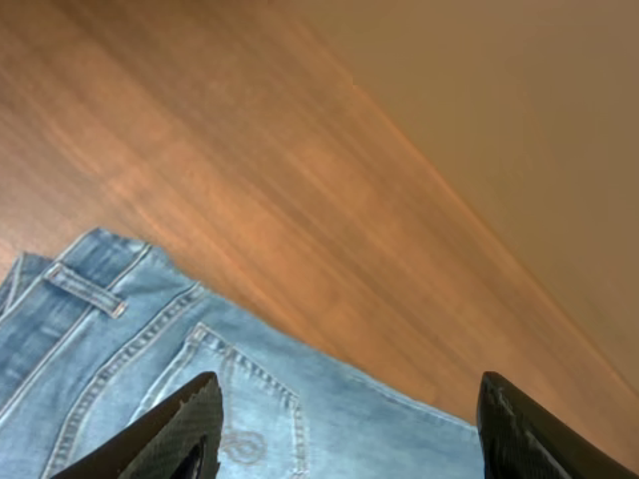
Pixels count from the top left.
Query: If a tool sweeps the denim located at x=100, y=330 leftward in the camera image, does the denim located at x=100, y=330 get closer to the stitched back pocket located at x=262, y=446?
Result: No
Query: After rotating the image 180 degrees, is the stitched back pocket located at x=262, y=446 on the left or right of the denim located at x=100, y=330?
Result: Left
